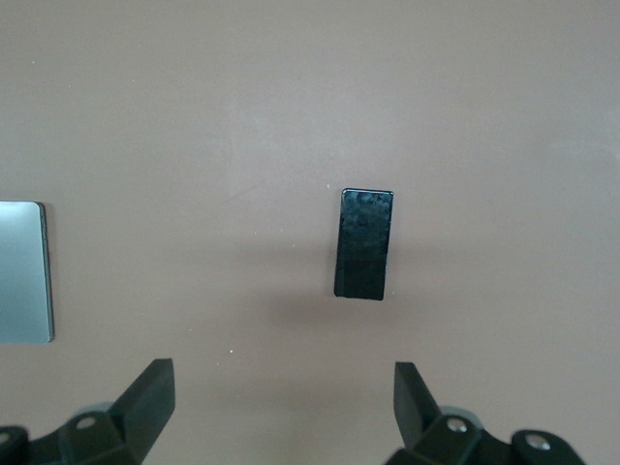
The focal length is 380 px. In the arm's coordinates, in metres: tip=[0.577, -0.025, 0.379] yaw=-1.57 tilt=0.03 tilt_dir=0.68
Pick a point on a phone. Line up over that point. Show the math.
Phone: at (364, 208)
Spot straight below the gripper: (307, 250)
Gap right in the image ~ 0.082 m
Gap up in the image ~ 0.059 m
Image right, in the arm's axes = (cos(yaw), sin(yaw)) = (cos(-1.57), sin(-1.57)) = (0.001, -1.000)
Image up, in the arm's axes = (-sin(yaw), cos(yaw)) = (1.000, 0.001)
Move = gap right * image right + gap up * image up = 0.082 * (0.001, -1.000) + 0.059 * (1.000, 0.001) = (0.059, -0.082) m
Target = tip + move = (0.577, -0.025) + (0.059, -0.082) = (0.636, -0.107) m
Distance to move = sqrt(0.059**2 + (-0.082)**2) = 0.101 m
Lined up to begin with (within 0.02 m)? 0.101 >= 0.02, so no
